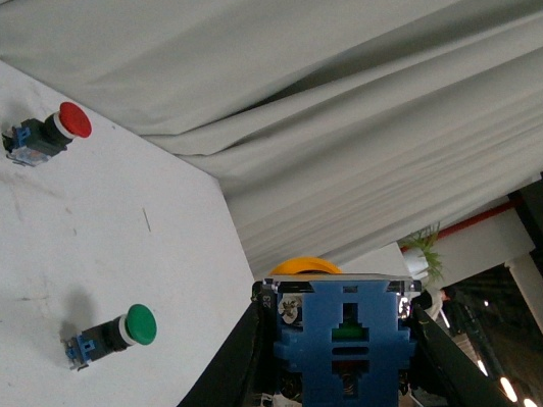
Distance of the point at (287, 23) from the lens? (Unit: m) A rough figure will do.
Close to 0.52 m.
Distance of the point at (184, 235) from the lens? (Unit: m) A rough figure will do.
Close to 0.70 m.
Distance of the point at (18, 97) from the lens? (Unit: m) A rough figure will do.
Close to 0.47 m.
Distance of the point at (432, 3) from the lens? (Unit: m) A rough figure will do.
Close to 0.55 m.
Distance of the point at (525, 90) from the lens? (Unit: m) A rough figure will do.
Close to 0.85 m.
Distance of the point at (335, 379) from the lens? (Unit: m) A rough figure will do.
Close to 0.08 m.
